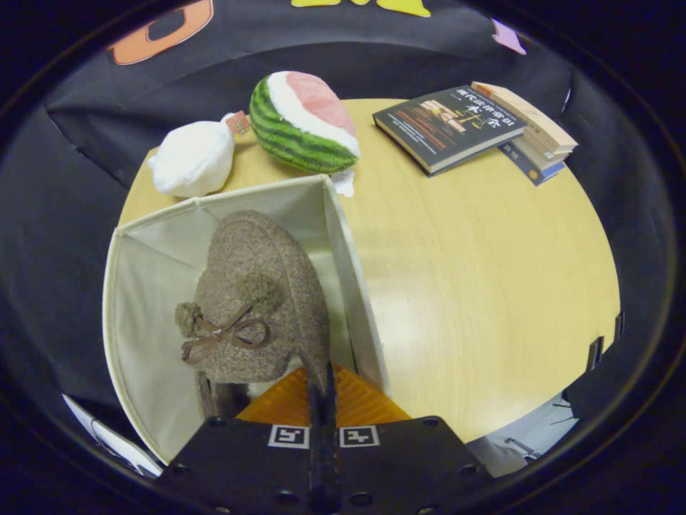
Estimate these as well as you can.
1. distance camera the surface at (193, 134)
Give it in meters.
0.253
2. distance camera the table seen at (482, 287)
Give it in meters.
0.277
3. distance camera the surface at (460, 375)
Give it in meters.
0.235
